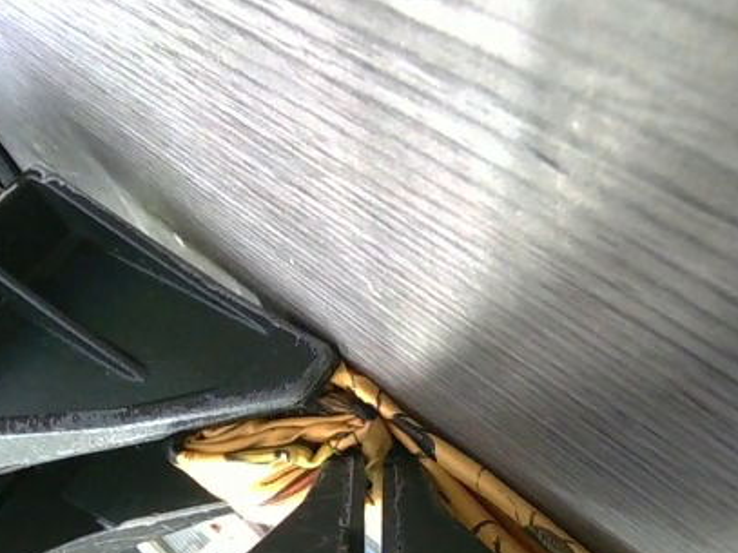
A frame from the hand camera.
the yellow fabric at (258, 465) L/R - left
